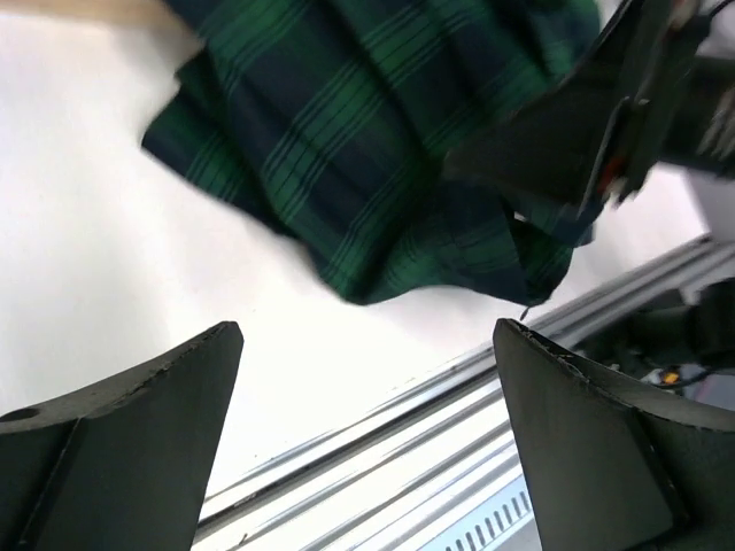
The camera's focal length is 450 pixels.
Query: Give me the depth of pixel (476, 450).
Result: 40.2cm
Query: Give me the depth of pixel (463, 18).
Result: 30.8cm
Query: Give me the depth of pixel (717, 242).
Result: 68.1cm
Query: Give me the depth of pixel (432, 507).
Result: 37.2cm
Query: Give me the depth of pixel (540, 383).
Result: 10.9cm
